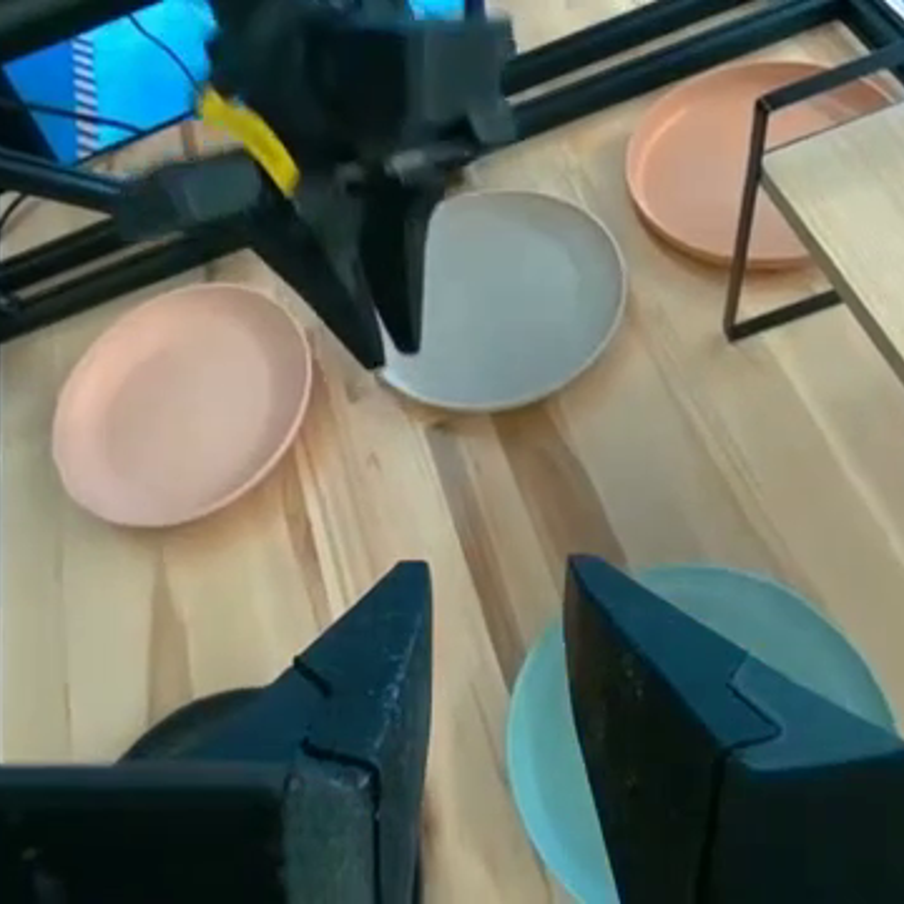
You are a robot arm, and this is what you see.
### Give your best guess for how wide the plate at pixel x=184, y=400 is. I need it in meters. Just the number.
0.199

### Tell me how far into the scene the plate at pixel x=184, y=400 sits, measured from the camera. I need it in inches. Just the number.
23.6

